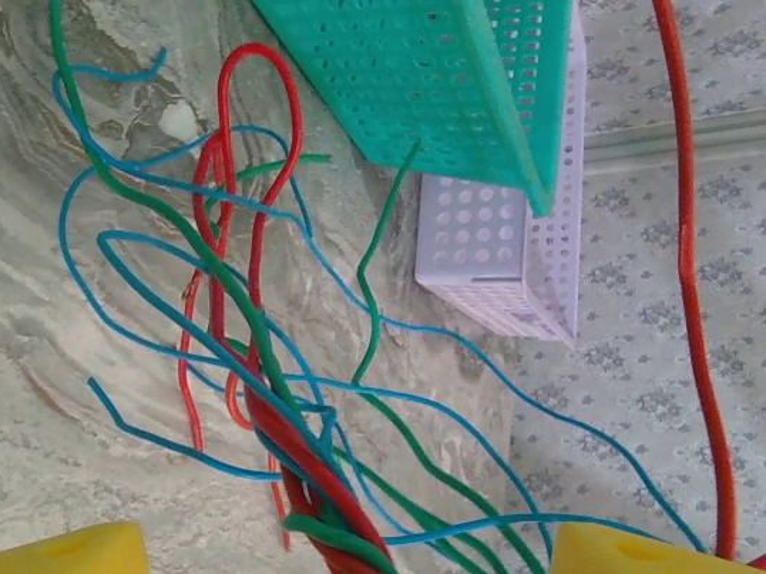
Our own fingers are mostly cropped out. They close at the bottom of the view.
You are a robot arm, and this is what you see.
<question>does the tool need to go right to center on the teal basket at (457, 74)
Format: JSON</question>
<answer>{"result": true}</answer>
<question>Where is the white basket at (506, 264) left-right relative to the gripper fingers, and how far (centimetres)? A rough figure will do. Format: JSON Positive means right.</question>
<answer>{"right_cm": 10}</answer>
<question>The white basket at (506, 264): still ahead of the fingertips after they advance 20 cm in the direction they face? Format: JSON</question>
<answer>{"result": true}</answer>
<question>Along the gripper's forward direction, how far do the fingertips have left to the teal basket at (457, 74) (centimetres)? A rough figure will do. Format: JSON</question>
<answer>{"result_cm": 18}</answer>
